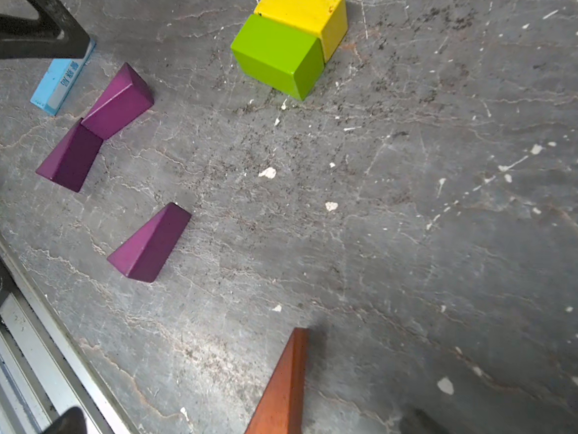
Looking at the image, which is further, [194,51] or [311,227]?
[194,51]

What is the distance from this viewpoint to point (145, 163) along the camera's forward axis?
0.911 feet

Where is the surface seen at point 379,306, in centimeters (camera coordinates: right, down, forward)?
(5.2, 4.9, 19.9)

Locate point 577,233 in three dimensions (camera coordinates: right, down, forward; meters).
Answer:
(0.145, 0.008, 0.188)

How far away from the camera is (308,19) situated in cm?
23.4

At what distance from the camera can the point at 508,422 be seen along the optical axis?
0.561 feet

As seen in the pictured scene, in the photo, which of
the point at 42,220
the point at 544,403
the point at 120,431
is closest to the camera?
the point at 544,403

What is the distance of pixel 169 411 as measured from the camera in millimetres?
211

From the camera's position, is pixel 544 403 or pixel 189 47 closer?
pixel 544 403

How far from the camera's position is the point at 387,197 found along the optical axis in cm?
21.7

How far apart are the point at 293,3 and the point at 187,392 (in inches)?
10.24

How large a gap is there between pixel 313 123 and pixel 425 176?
0.269ft

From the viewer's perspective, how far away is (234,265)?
0.229 meters

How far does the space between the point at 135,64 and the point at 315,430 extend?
327 millimetres

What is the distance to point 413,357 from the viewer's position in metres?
0.188

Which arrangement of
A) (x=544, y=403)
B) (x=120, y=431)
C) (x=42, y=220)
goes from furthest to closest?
(x=42, y=220) → (x=120, y=431) → (x=544, y=403)

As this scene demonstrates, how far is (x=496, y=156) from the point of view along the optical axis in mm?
208

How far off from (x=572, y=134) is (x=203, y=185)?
0.743 ft

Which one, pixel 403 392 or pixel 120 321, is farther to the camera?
pixel 120 321

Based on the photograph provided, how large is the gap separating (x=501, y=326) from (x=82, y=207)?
319 millimetres

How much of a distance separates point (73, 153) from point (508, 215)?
12.67 inches

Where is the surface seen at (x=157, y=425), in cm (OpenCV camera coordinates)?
(-9.0, 13.2, 21.1)

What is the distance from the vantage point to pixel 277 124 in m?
0.253
